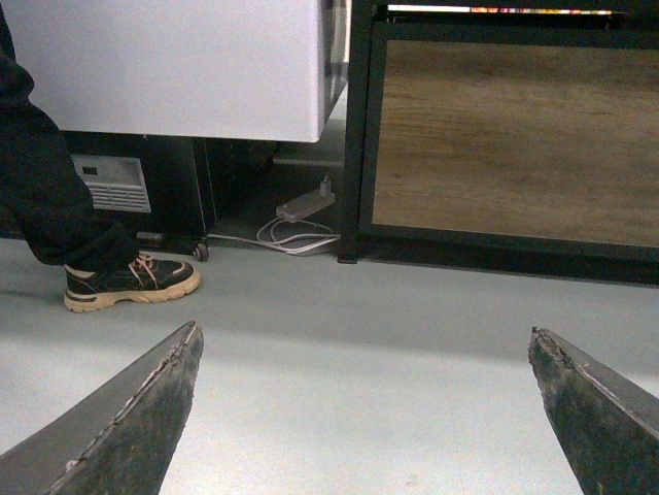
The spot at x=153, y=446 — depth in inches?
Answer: 3.1 inches
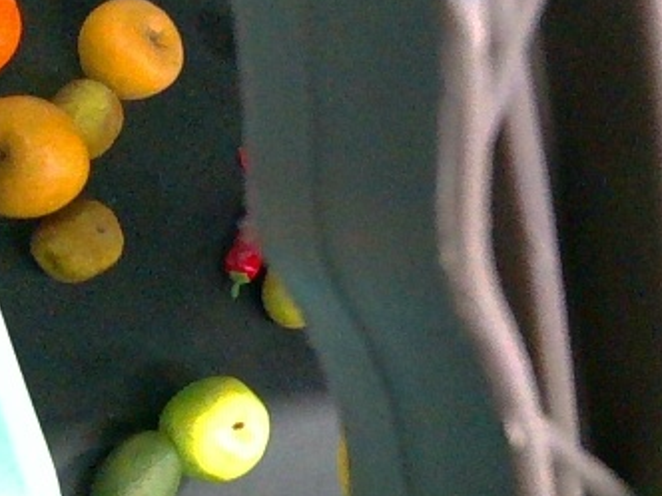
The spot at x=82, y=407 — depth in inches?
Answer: 22.3 inches
